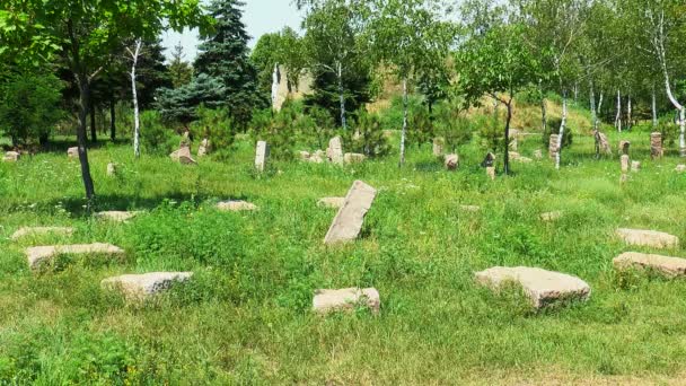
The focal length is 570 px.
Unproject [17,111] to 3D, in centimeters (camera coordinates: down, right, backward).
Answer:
(-326, -1297, -2288)

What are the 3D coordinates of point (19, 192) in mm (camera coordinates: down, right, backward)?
(-13, -7262, -12898)

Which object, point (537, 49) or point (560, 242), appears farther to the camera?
point (537, 49)

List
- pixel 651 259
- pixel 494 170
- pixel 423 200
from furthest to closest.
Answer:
pixel 494 170 > pixel 423 200 > pixel 651 259

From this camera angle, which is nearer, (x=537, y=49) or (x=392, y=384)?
(x=392, y=384)

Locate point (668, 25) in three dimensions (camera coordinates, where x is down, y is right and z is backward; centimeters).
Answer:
(-731, 1420, -2505)

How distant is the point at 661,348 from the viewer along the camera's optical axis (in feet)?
17.1

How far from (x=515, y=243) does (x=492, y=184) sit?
276 inches

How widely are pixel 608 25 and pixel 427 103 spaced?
1747 centimetres

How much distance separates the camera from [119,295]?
20.4 feet

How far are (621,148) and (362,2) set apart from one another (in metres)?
12.9

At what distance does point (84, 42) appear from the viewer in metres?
11.8

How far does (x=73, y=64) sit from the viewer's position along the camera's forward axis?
11.4 meters

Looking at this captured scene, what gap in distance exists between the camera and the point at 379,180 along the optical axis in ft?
54.4

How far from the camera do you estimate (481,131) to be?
23312mm

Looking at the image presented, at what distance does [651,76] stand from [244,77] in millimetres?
22408

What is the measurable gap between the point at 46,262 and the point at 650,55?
2695 centimetres

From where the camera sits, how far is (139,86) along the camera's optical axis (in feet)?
101

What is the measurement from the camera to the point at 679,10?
942 inches

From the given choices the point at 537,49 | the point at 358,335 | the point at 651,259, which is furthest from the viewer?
the point at 537,49

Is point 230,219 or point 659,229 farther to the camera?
point 659,229

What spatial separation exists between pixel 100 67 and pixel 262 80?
39633 millimetres

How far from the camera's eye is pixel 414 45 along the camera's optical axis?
20.5m
